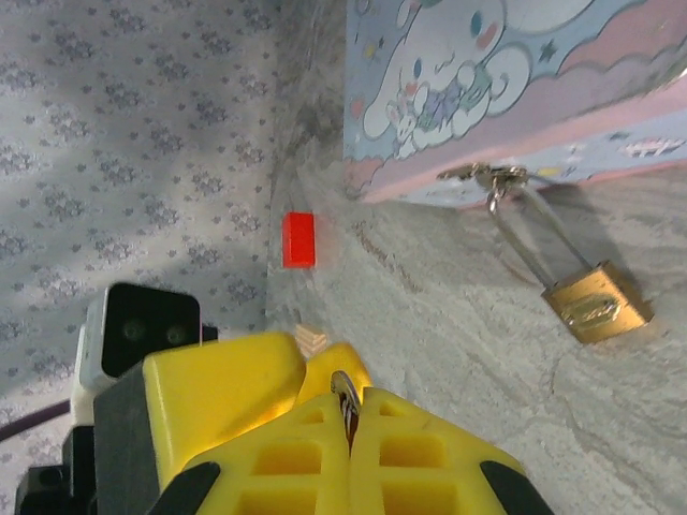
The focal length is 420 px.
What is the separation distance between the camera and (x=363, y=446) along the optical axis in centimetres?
6.8

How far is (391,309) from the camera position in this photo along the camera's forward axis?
323mm

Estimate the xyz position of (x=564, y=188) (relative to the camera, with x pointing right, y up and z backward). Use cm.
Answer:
(10.0, 3.2, -19.1)

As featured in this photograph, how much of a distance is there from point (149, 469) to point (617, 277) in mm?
161

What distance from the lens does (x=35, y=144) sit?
582 millimetres

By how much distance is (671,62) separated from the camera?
0.281 feet

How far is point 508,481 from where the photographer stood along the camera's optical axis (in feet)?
0.190

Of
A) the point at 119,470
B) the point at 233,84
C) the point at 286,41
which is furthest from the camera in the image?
the point at 233,84

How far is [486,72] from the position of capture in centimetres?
13.5

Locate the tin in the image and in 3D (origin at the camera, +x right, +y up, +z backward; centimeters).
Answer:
(483,86), at (4.5, 5.6, -13.6)

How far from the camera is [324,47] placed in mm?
486

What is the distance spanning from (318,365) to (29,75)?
0.689 meters

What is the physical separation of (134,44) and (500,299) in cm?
67.5

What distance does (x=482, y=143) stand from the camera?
136mm

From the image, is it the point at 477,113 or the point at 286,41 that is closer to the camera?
the point at 477,113

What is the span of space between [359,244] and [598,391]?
0.237 meters

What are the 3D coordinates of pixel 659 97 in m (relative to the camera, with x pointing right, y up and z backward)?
(0.069, 0.036, -0.092)

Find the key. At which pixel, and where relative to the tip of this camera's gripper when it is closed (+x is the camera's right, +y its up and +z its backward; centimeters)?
(344, 391), offset (-0.1, 0.7, 0.4)

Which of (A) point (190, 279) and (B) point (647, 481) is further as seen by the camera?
(A) point (190, 279)
